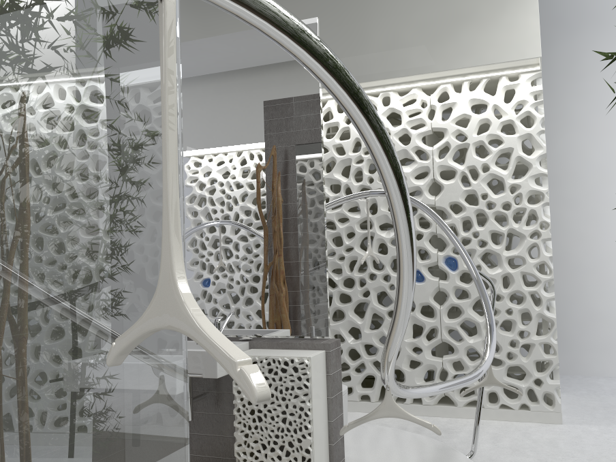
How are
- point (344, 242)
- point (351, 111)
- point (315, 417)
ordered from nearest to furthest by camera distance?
point (351, 111) → point (315, 417) → point (344, 242)

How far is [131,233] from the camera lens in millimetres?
1879

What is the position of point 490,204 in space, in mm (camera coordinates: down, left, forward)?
(-295, -1993, 6597)

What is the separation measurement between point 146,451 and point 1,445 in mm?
571

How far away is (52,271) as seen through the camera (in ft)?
5.15

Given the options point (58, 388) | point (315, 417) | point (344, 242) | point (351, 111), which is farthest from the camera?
point (344, 242)

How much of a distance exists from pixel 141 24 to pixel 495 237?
532 cm

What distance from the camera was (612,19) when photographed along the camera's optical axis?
23.8 feet

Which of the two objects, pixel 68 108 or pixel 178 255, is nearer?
pixel 178 255

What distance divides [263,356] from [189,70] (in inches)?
78.3

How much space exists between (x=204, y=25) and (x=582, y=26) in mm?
4599

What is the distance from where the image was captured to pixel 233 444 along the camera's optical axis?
3.73m

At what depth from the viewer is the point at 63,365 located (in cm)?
159

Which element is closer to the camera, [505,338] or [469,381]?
[469,381]

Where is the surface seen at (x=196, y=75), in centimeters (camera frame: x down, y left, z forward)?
(-105, 75, 406)

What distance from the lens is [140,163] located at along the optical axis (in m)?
1.94

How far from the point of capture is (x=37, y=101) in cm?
155

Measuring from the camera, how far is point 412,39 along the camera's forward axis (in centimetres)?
541

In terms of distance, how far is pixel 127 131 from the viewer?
1.88 meters

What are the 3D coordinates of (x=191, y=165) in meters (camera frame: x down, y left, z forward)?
(-0.44, 0.78, 4.05)

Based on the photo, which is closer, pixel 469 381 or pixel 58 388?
pixel 58 388

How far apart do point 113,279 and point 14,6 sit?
775mm

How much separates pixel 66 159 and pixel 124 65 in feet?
1.37
